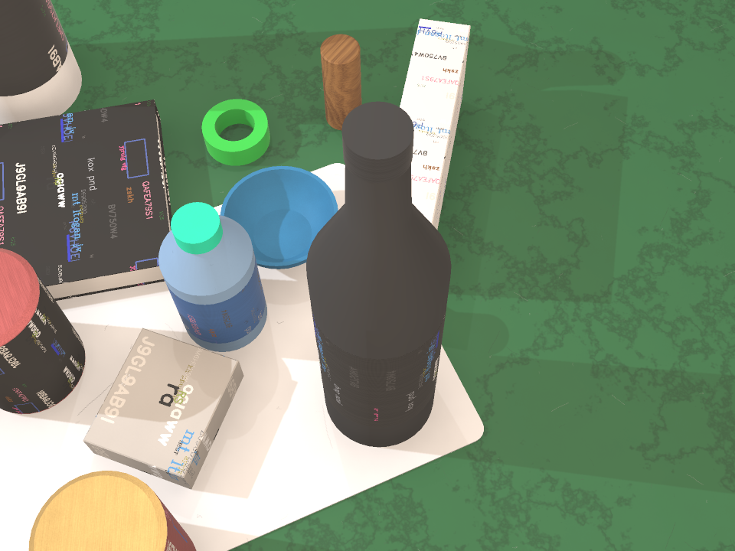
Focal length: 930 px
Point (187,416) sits 61 cm from the camera.
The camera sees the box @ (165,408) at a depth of 62 cm.
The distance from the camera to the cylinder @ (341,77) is 70 cm.
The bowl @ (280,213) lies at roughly 72 cm from the camera.
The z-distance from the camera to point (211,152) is 75 cm.
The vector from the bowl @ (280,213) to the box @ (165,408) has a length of 18 cm.
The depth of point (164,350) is 64 cm.
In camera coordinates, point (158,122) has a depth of 77 cm.
